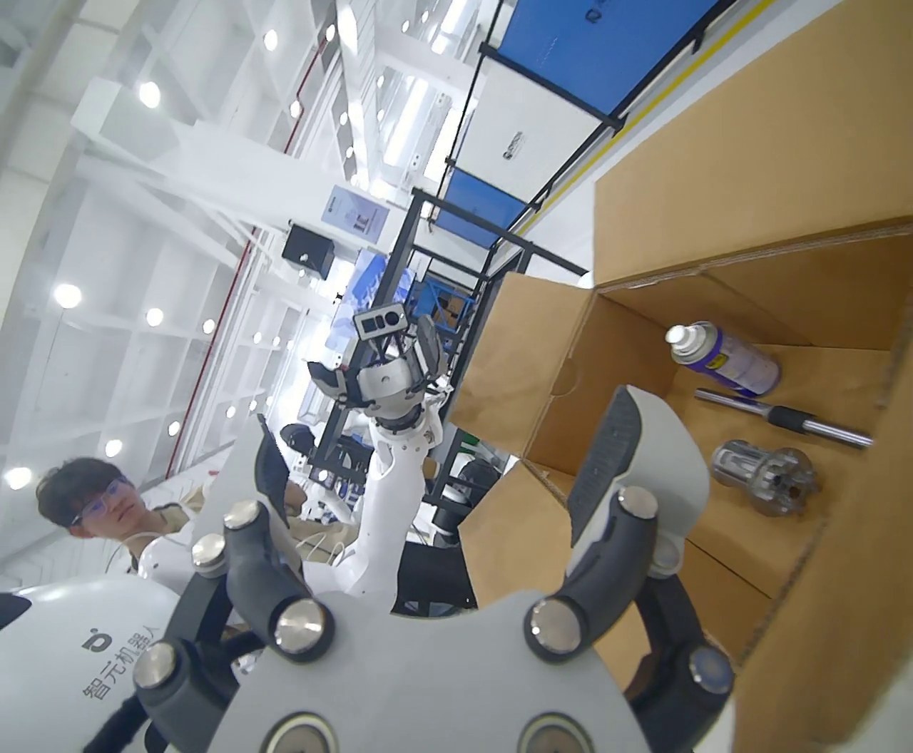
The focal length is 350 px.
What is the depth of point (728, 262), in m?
0.235
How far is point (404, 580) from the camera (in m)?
0.913
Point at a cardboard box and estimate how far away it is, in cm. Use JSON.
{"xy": [762, 215], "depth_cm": 20.2}
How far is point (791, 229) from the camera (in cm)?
18.6
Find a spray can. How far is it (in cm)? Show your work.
Pixel: (702, 346)
Opposite edges: (712, 377), (733, 337)
Size in pixels = √((733 - 712)² + (377 - 337)²) = 45 px
Actual size ≈ 4.1 cm
Depth = focal length × actual size / size in pixels = 350 × 4.1 / 45 = 31.9 cm
